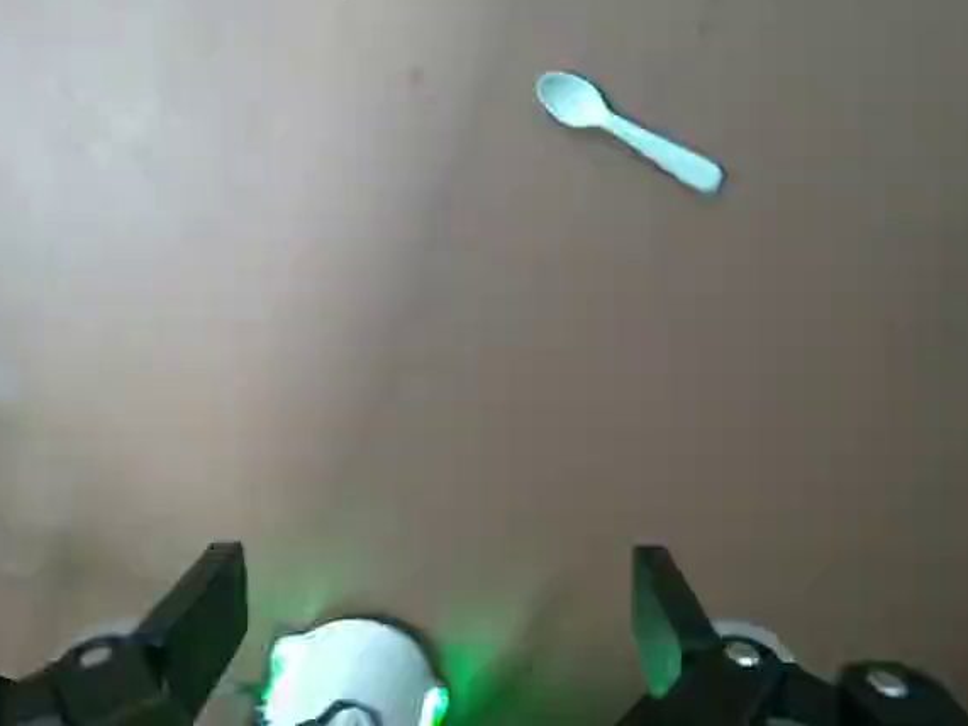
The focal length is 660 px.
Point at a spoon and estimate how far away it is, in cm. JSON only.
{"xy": [570, 97], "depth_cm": 49.6}
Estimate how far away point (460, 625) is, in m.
0.670
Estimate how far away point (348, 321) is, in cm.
56.9
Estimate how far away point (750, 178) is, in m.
0.506
